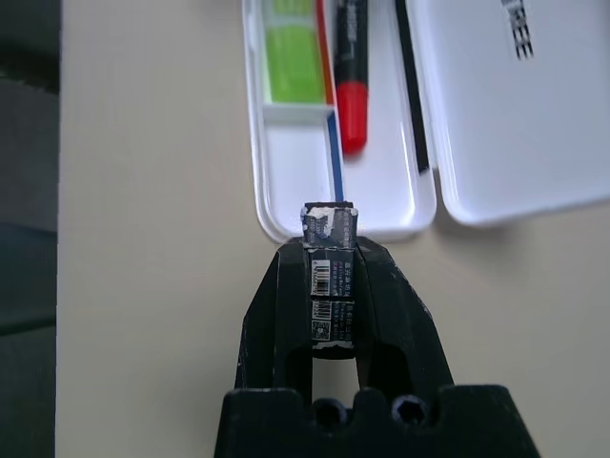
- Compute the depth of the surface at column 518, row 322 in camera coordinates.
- roughly 20.6 cm
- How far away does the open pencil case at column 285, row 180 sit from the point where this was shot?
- roughly 18.1 cm
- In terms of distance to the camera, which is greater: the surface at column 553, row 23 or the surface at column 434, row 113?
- the surface at column 434, row 113
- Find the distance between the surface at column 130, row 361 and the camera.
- roughly 15.3 cm
